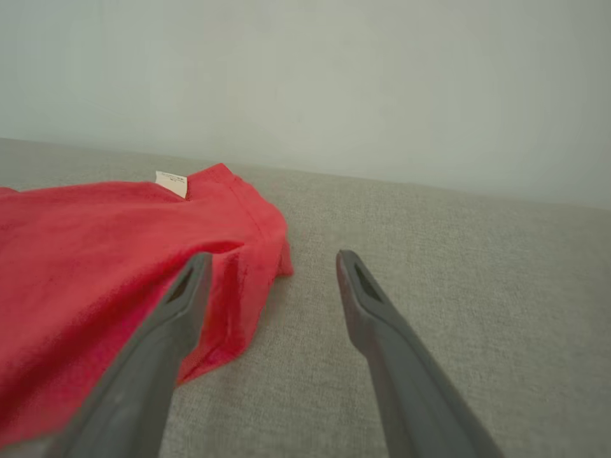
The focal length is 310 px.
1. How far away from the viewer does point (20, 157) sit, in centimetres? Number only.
36.3
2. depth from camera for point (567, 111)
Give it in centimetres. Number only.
36.5
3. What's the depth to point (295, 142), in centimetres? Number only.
45.3
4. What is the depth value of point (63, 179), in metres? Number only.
0.320
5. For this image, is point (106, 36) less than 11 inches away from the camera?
nope
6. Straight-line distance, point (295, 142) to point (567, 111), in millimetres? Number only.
319
